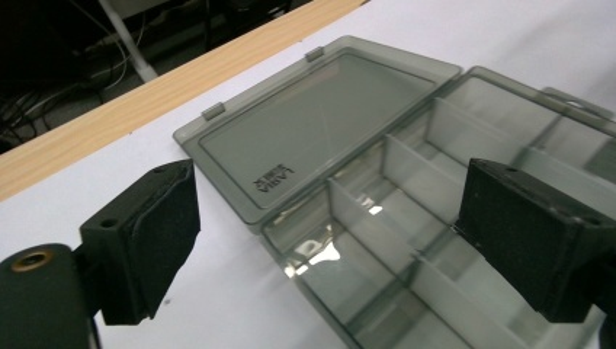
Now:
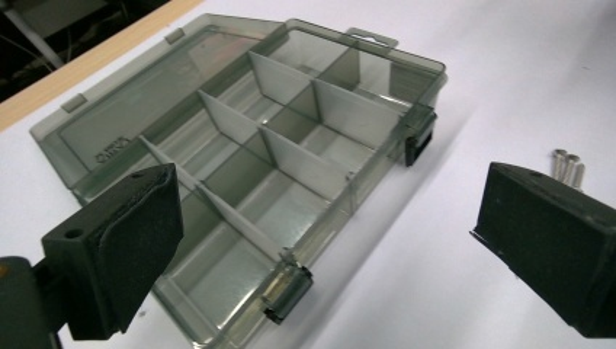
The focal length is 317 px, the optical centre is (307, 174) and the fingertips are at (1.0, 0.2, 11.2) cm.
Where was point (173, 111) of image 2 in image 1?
[359, 153]
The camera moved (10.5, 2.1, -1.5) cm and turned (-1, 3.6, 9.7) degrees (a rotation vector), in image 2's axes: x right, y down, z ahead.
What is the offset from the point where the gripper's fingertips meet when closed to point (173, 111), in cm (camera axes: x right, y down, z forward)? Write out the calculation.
Match in image 1: (359, 153)
Lens distortion: small
Without the rotation = (359, 153) rotated by (1, -3.6, -9.7) degrees = (334, 141)
Parallax in x = 334 - 173 = 161 px
Pixels from centre = 334 - 307 = 27 px
Depth = (focal length * move right - pixels from centre * move ahead) / parallax = (317 * 10.5 - 27 * (-1.5)) / 161 = (3328.5 - (-40.5)) / 161 = 3369 / 161 = 20.9 cm
Right of the camera = (x - centre x) * depth / focal length = (173 - 307) * 20.9 / 317 = -8.8 cm
Down from the camera = (y - centre y) * depth / focal length = (111 - 174) * 20.9 / 317 = -4.2 cm
From the fingertips = (right, down, depth) - fingertips = (-8.8, -4.2, 20.9) - (1.0, 0.2, 11.2) = (-9.8, -4.4, 9.7) cm
If I closed now, would that point be between the fingertips? no
